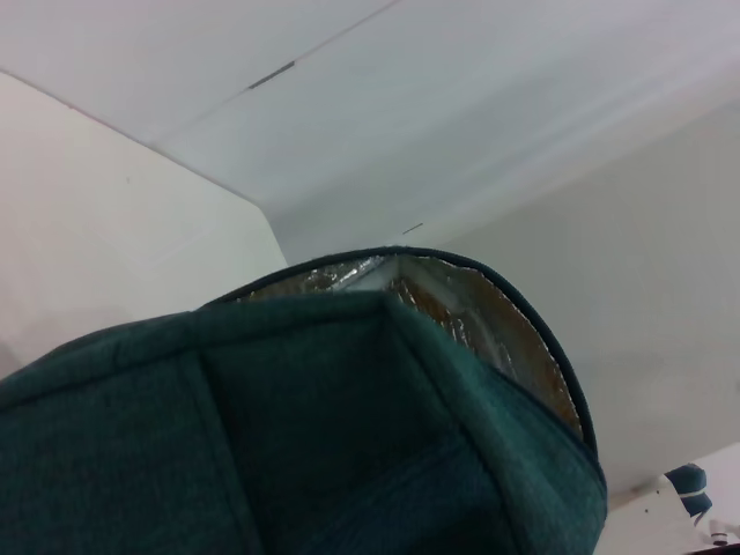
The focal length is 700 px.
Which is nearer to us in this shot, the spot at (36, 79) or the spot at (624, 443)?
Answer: The spot at (36, 79).
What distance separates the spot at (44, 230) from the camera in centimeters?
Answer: Around 40.1 centimetres.
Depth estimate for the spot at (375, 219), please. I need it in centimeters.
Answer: Around 106.8 centimetres.
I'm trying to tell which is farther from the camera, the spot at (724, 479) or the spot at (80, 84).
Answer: The spot at (724, 479).
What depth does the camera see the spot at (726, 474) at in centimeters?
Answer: Around 151.4 centimetres.
